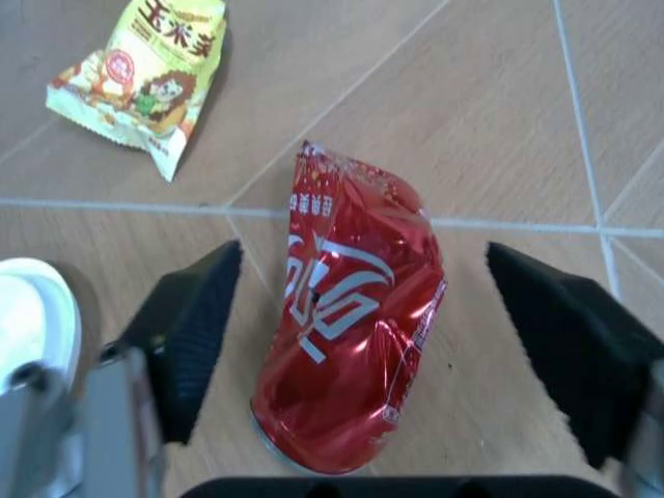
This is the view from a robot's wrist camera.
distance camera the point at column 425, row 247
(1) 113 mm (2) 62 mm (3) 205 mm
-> (1)
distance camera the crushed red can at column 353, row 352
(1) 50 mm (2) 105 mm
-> (2)
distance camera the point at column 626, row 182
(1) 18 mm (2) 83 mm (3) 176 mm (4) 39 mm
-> (3)
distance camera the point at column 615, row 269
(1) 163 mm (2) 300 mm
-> (1)
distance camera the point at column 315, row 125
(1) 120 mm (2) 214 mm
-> (2)
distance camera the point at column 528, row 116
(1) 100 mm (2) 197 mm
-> (2)
